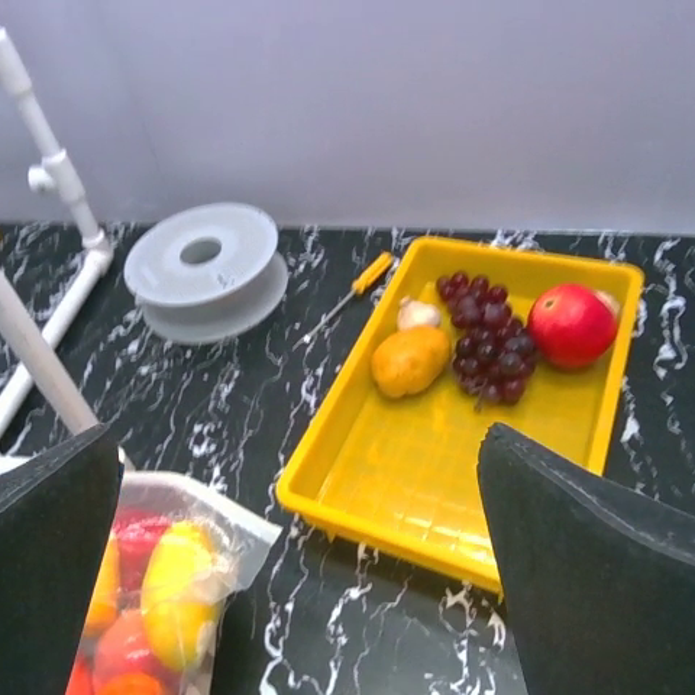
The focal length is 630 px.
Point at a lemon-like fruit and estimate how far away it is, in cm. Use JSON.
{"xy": [413, 354], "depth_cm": 62.4}
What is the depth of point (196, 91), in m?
0.801
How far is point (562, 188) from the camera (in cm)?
76.8
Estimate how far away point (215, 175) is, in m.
0.891
